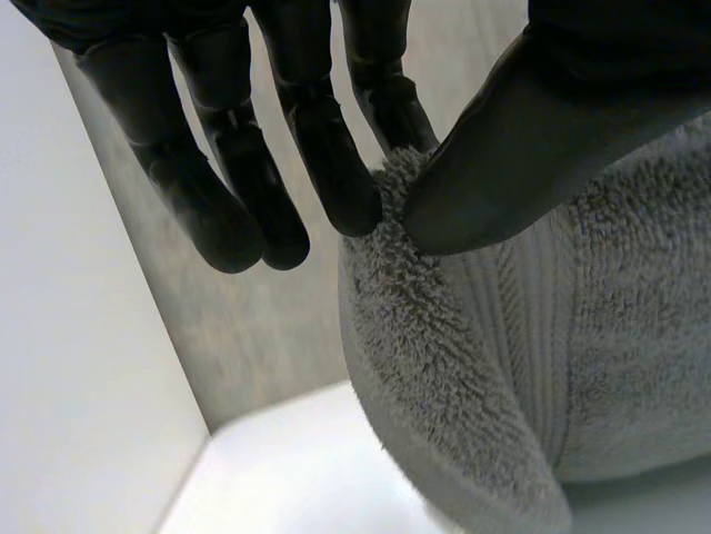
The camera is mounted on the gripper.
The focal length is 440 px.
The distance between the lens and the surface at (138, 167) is 23.8 inches.
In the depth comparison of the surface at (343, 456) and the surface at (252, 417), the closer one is the surface at (343, 456).
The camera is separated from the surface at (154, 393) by 21.5 inches.
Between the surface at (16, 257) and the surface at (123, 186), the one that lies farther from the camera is the surface at (123, 186).
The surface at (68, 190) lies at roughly 20.4 inches from the camera.
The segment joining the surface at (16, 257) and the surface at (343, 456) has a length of 14.7 inches.
